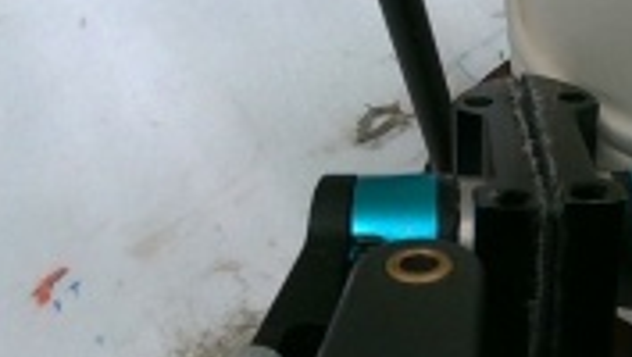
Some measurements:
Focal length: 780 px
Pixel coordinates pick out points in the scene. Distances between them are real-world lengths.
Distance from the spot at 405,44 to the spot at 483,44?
roughly 8.3 cm

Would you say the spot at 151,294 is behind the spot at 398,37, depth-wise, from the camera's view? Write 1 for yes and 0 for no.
1

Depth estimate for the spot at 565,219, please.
roughly 8.0 cm

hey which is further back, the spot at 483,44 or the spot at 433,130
the spot at 483,44

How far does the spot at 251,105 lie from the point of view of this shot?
roughly 19.7 cm

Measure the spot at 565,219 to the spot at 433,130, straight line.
roughly 4.6 cm

